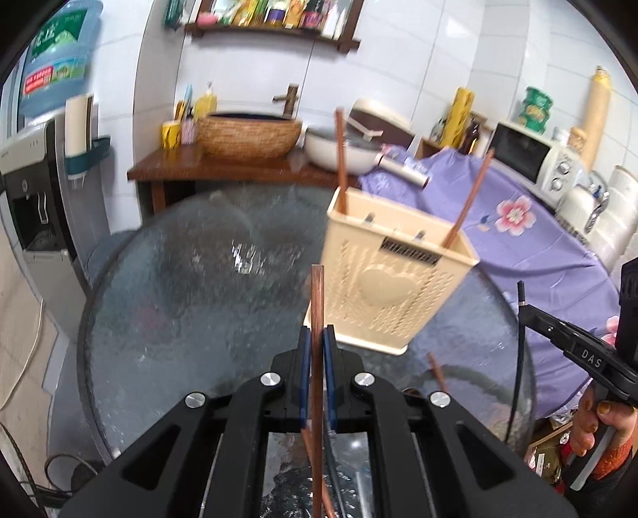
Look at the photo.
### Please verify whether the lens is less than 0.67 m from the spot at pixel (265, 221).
yep

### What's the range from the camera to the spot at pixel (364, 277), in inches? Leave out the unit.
8.7

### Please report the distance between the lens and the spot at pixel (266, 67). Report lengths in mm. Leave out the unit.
799

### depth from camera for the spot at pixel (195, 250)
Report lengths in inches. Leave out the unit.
14.3

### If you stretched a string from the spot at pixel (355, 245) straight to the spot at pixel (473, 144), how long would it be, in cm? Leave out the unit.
112.0

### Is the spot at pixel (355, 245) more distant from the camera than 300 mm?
nope

